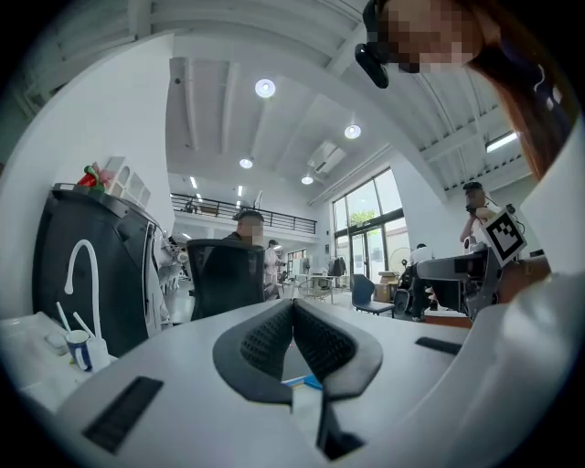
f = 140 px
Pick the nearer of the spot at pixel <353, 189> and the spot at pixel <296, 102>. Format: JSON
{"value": "spot at pixel <296, 102>"}
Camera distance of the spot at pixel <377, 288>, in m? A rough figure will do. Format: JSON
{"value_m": 3.8}
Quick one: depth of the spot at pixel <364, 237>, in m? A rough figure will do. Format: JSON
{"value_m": 5.5}
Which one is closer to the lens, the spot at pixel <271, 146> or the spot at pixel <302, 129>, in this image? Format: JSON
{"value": "spot at pixel <302, 129>"}
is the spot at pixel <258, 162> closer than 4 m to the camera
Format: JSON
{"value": false}
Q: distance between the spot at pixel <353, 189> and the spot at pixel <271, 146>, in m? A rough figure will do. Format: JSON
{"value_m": 4.4}
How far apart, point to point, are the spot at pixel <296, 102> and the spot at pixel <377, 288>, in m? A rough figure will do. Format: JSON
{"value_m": 6.9}
